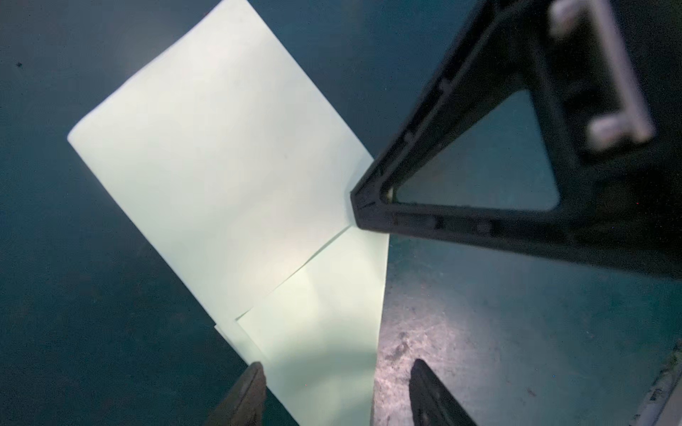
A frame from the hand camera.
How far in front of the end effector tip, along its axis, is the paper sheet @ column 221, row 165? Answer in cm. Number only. 6.8
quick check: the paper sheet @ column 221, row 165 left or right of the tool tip left
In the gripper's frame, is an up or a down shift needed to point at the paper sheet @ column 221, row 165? up
